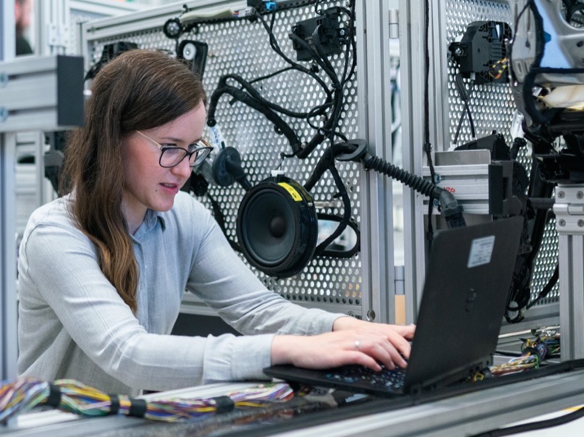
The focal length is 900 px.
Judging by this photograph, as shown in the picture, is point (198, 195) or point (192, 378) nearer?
point (192, 378)

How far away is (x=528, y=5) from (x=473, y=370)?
52cm

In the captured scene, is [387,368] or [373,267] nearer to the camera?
[387,368]

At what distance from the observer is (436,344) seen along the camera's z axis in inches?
39.5

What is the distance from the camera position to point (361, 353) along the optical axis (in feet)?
3.52

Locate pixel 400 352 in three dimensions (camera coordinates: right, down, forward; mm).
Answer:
(136, 170, 1141)

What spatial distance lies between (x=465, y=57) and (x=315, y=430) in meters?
0.90

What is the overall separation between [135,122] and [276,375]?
490 millimetres

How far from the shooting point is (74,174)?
4.59 ft

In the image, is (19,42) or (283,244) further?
(19,42)

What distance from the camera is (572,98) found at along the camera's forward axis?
1284 millimetres

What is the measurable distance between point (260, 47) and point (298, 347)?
855 millimetres

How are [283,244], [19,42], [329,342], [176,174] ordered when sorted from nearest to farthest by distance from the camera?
[329,342], [176,174], [283,244], [19,42]

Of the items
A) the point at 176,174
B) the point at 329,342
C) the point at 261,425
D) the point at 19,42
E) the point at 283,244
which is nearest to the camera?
the point at 261,425

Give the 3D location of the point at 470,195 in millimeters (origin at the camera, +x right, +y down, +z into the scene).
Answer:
(282, -37, 1437)

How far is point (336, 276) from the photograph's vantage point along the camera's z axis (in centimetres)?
164

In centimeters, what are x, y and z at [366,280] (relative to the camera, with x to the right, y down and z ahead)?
(13, 11, 158)

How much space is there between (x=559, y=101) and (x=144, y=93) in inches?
23.6

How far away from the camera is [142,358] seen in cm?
107

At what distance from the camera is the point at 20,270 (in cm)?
134

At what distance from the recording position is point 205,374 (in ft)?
3.52

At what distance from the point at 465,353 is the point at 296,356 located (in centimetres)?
21

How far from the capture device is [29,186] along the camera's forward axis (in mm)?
3514
